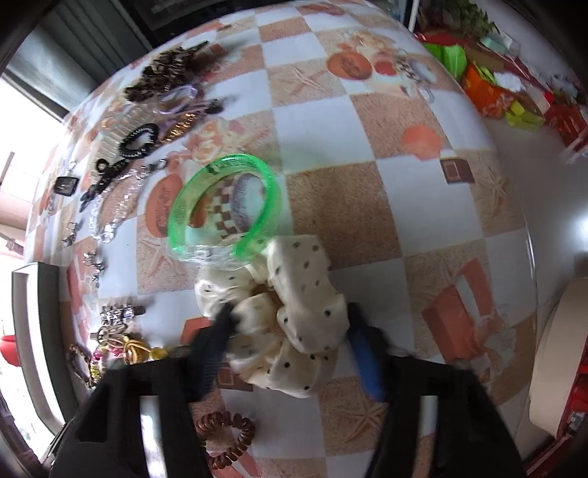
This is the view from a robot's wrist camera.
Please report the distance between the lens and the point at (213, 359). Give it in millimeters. 81
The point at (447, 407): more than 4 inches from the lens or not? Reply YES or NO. NO
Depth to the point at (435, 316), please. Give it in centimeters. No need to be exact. 11
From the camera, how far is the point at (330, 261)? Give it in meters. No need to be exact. 0.13
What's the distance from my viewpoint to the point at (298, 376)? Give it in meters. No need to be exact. 0.09
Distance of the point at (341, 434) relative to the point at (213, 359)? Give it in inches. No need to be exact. 4
